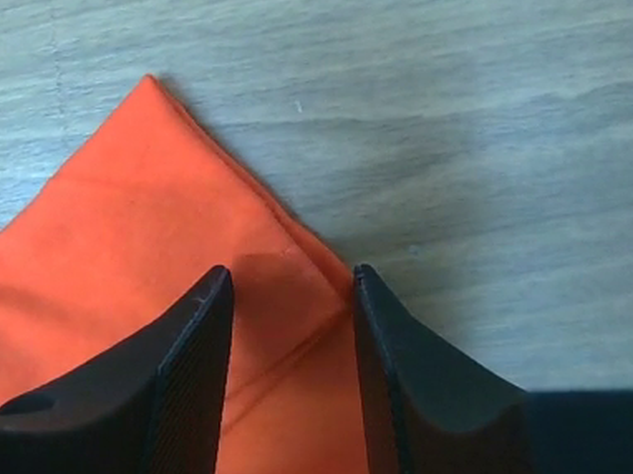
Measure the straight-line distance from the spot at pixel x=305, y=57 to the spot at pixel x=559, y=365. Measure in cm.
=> Straight line: 9.2 cm.
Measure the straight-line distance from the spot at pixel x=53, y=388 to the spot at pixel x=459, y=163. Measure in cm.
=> Straight line: 9.9 cm.
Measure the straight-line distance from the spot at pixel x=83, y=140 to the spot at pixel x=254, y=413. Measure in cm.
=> Straight line: 7.9 cm.
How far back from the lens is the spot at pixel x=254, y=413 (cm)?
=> That's 15.9 cm.
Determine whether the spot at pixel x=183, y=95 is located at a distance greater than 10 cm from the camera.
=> Yes.
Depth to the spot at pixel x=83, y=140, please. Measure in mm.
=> It's 159 mm away.
